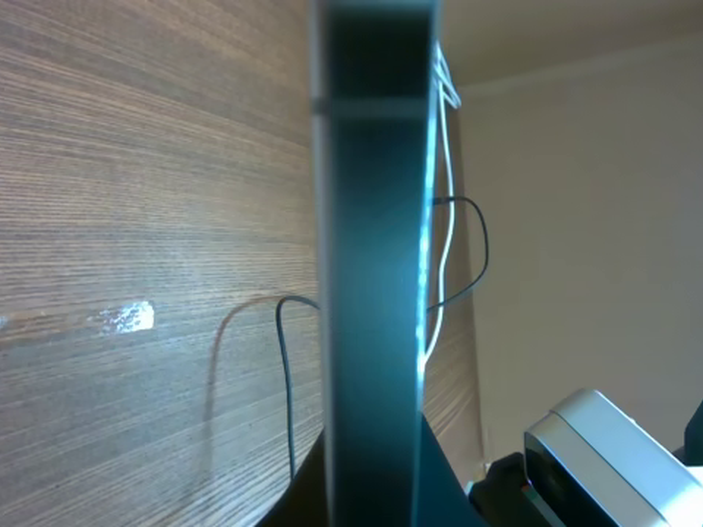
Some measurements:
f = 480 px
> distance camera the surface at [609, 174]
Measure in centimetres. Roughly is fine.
81 centimetres or so.
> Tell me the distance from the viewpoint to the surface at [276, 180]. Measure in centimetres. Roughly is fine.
Estimated at 44 centimetres.
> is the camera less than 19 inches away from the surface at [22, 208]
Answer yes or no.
yes
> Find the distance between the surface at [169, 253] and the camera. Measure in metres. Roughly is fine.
It's 0.34 metres away.
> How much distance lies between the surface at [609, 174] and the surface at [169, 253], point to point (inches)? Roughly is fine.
That's roughly 30 inches.
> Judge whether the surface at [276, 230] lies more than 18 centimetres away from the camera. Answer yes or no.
yes
